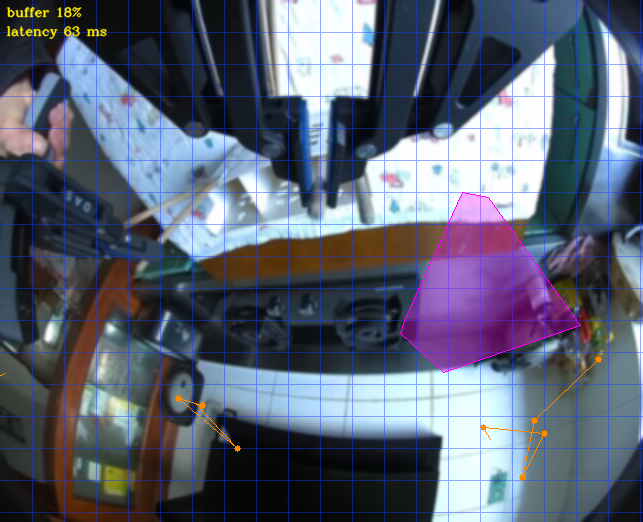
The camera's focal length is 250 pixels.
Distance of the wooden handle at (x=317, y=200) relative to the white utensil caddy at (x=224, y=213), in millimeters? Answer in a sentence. The vector from the white utensil caddy at (x=224, y=213) to the wooden handle at (x=317, y=200) has a length of 229 millimeters.
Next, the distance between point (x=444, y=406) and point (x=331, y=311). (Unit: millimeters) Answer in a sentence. Measured in 3D, the distance from point (x=444, y=406) to point (x=331, y=311) is 568 millimeters.
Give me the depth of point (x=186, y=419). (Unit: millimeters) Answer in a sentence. From where the picture was taken, point (x=186, y=419) is about 780 millimeters away.
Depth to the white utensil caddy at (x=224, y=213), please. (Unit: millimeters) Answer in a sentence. The distance from the camera to the white utensil caddy at (x=224, y=213) is 302 millimeters.
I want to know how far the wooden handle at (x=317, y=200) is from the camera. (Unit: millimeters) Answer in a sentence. The z-distance from the camera to the wooden handle at (x=317, y=200) is 112 millimeters.
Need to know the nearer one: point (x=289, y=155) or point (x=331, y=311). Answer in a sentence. Measured from the camera, the closer of point (x=289, y=155) and point (x=331, y=311) is point (x=289, y=155).
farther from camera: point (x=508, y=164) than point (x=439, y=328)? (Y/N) N
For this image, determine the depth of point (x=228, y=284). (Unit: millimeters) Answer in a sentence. From where the picture was taken, point (x=228, y=284) is about 706 millimeters away.
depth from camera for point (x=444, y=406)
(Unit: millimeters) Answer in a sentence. Relative to the camera, point (x=444, y=406) sits at a depth of 710 millimeters.
